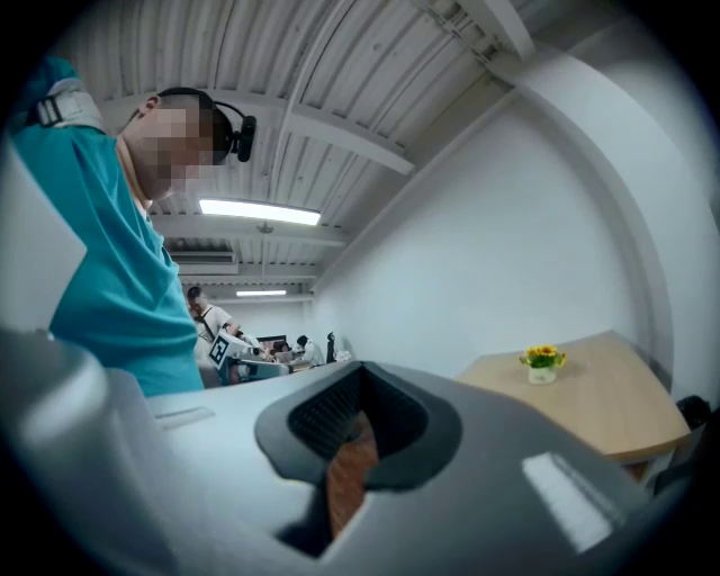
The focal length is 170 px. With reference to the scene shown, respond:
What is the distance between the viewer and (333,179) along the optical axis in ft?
6.179

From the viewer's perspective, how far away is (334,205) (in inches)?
91.22

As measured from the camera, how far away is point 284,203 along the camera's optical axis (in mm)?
2065

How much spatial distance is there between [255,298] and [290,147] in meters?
3.867

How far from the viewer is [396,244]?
79.74 inches

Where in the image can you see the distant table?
(608, 411)

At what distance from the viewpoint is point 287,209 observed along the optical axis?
144.8cm

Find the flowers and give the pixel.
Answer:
(543, 361)

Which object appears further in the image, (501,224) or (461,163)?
(461,163)

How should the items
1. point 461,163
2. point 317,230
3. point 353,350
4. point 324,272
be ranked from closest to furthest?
point 461,163 < point 317,230 < point 353,350 < point 324,272

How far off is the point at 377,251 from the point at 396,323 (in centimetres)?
101.1

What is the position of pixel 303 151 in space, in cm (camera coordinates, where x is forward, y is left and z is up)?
(143.9, 60.8, 135.0)

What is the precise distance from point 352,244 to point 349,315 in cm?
129.4

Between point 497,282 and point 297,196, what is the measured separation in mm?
2369

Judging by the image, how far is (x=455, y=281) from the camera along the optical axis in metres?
1.405

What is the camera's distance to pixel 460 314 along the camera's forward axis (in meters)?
1.362

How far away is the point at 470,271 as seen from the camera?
50.09 inches

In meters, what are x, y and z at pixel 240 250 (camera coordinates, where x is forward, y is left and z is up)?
(2.860, 2.377, 0.624)

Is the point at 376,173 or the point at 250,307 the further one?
the point at 250,307
